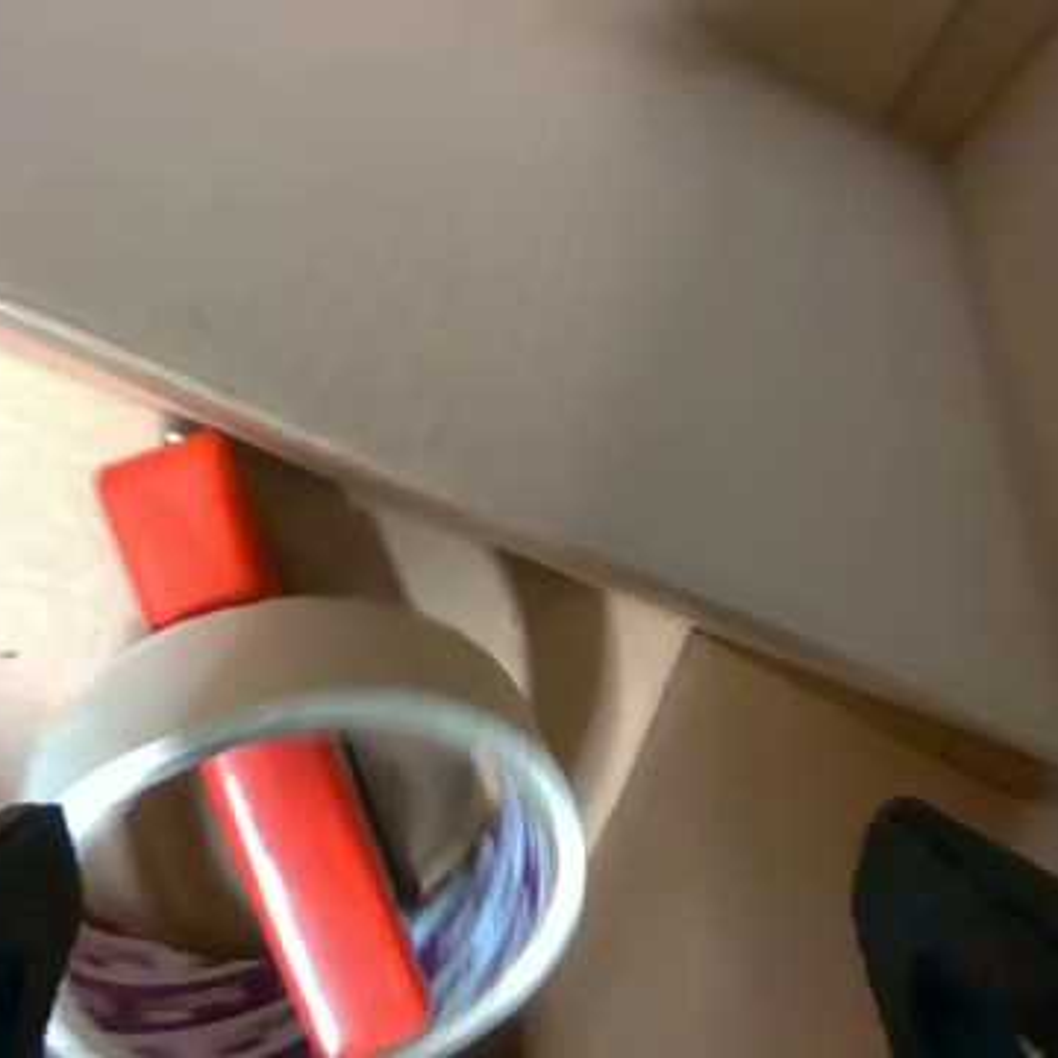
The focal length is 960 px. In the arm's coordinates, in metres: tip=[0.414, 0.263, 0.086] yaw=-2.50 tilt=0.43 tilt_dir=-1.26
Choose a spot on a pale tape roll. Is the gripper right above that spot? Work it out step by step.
Pale tape roll: at (283, 665)
Going straight down, the gripper lands at: (417, 761)
Offset right in the picture: about -0.020 m
Offset up in the picture: about 0.014 m
Picture right, in the arm's axes = (cos(yaw), sin(yaw)) = (cos(-2.50), sin(-2.50)) = (-0.801, -0.598)
Picture up, in the arm's axes = (-sin(yaw), cos(yaw)) = (0.598, -0.801)
Move = offset right * picture right + offset up * picture up = -0.020 * (-0.801, -0.598) + 0.014 * (0.598, -0.801) = (0.024, 0.001) m
Goal = tip + move = (0.414, 0.263) + (0.024, 0.001) = (0.438, 0.264) m
Length of the move = sqrt(0.024^2 + 0.001^2) = 0.024 m
Lined up (within 0.02 m)? 0.024 >= 0.02, so no
